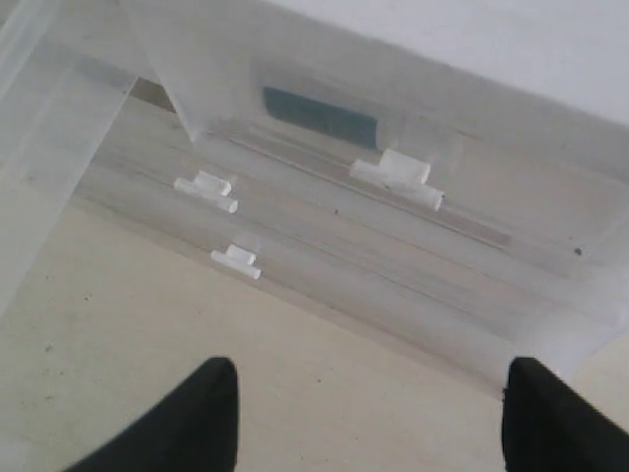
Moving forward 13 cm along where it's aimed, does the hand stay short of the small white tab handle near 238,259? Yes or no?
yes
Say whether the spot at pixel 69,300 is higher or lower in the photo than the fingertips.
higher
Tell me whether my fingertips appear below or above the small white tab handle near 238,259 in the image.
below
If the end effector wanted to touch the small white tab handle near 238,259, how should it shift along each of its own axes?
left 7.3 cm, then down 5.1 cm, then forward 20.0 cm
